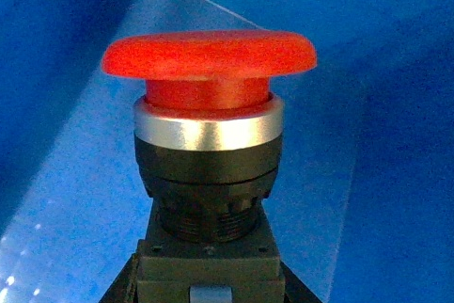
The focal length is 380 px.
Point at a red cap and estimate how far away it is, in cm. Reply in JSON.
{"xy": [207, 71], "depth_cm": 6.3}
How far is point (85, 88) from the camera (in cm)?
32.4
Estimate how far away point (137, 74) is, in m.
0.07
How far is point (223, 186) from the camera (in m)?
0.07
